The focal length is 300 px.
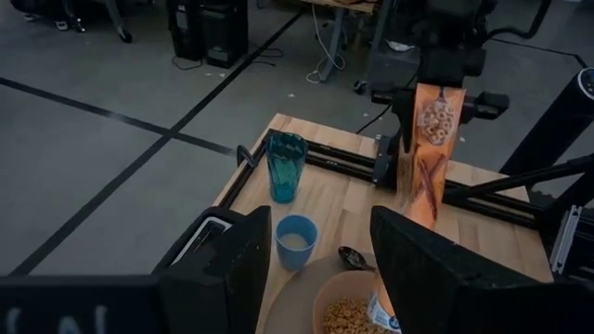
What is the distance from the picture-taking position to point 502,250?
2.263 ft

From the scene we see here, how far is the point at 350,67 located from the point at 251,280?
332.4cm

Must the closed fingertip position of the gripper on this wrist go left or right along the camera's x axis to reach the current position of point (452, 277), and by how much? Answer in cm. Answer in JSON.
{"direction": "right", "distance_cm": 2.1}

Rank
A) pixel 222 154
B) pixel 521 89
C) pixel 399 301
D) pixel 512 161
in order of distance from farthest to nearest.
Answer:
1. pixel 521 89
2. pixel 222 154
3. pixel 512 161
4. pixel 399 301

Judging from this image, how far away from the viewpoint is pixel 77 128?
208.8 cm

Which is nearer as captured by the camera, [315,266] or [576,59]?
[315,266]

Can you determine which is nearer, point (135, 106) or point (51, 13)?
point (135, 106)

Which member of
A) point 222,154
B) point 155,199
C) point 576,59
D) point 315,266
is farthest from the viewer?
point 576,59

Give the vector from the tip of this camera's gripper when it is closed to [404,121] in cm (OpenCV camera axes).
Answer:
(14.2, -9.0, 32.4)

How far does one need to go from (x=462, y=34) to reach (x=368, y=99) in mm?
2458

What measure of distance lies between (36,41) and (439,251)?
405.7cm

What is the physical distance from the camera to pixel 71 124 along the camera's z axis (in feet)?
6.908

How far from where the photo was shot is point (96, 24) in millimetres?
3312

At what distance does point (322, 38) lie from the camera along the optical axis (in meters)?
3.511

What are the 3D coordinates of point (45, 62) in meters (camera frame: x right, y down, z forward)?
(-2.257, -0.959, 2.650)

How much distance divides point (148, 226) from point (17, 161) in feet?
3.309

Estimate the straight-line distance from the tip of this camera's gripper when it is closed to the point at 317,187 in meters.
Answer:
0.669

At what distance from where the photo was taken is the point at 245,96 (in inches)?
102.49

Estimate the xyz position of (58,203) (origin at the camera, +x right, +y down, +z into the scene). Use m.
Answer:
(-1.327, 0.185, 1.635)

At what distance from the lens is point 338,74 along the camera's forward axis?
9.936ft

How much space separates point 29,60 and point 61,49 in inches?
11.90

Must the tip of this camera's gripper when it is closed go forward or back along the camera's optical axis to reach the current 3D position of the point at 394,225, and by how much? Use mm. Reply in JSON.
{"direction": "back", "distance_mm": 23}

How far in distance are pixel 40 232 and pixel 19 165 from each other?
595 millimetres

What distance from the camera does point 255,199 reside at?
2.396ft

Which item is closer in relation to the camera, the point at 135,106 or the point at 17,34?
the point at 135,106

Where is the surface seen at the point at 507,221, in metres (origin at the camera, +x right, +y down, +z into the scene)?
(0.525, 0.129, 0.752)

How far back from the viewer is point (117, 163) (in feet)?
6.191
